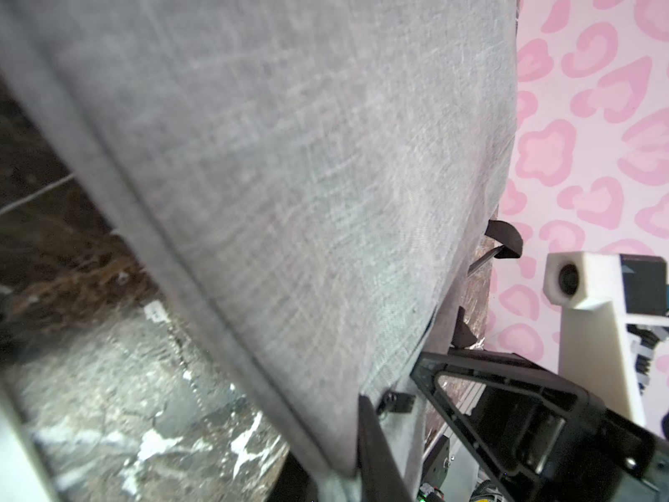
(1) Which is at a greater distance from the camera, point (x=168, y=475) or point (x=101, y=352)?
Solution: point (x=168, y=475)
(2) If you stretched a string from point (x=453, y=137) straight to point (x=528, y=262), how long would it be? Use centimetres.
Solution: 44.6
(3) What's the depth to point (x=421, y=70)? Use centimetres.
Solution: 10.5
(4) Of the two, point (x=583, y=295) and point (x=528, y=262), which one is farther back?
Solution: point (x=528, y=262)
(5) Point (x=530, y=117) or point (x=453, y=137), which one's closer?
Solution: point (x=453, y=137)
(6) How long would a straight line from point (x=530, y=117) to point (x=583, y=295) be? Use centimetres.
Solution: 39.6
